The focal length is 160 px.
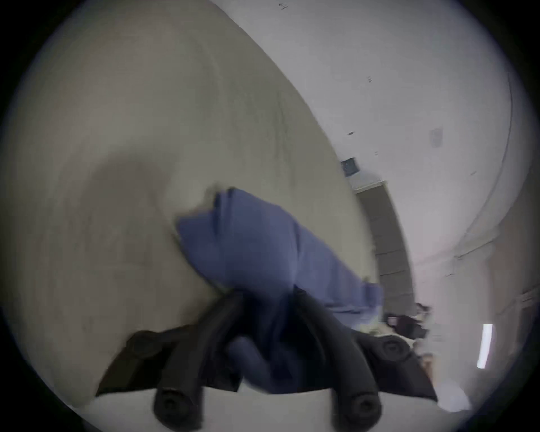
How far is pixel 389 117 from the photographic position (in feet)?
2.38

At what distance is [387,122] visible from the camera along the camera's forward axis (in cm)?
76.0

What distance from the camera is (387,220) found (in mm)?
1007

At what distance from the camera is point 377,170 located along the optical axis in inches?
43.37

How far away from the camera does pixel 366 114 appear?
2.501ft

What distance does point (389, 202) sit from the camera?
1019 millimetres

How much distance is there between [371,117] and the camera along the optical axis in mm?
771
